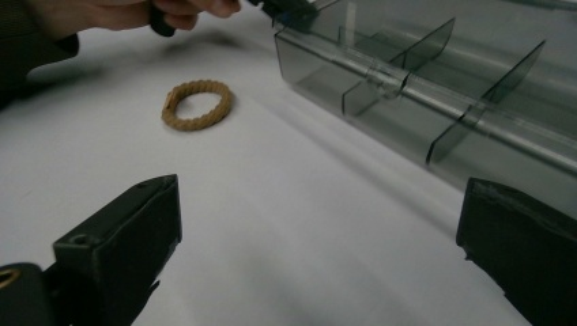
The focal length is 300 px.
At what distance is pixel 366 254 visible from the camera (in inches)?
5.41

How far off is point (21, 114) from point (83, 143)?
95mm

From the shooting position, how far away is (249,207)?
16.3cm

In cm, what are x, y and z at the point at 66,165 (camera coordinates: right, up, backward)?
(-15.7, -0.1, -20.8)

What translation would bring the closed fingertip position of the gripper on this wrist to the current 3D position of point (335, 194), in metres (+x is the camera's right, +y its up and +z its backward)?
(0.017, -0.009, -0.048)

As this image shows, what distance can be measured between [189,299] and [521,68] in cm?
23.4

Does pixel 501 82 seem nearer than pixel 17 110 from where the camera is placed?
Yes

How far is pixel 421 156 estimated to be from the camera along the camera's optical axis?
0.161 m

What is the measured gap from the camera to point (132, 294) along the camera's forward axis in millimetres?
67

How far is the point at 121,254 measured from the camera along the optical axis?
63 millimetres

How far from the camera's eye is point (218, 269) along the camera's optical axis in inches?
5.62

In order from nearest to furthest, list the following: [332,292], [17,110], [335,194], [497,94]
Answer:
1. [332,292]
2. [335,194]
3. [497,94]
4. [17,110]

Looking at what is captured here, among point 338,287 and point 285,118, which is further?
point 285,118

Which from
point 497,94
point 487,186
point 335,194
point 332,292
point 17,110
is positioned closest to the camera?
point 487,186

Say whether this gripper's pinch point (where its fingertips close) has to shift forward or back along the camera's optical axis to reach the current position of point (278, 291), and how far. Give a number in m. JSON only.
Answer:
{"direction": "forward", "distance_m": 0.020}

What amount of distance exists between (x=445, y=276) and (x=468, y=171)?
52mm

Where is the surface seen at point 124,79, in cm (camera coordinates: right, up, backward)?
(-15.2, 7.9, -27.4)

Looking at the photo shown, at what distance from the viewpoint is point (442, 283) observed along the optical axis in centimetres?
12.5

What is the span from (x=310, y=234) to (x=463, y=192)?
0.267 feet

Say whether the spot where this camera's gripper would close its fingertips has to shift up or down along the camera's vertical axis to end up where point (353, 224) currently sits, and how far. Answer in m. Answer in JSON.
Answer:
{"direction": "down", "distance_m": 0.022}

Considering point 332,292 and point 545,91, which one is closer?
point 332,292

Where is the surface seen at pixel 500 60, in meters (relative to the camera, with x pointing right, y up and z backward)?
(0.157, 0.077, -0.216)

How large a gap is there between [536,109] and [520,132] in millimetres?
95

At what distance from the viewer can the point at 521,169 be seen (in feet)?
0.372

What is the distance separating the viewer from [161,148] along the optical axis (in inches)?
8.04

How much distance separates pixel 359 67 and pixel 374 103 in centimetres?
2.2

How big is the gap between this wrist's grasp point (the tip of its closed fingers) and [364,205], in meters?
0.053
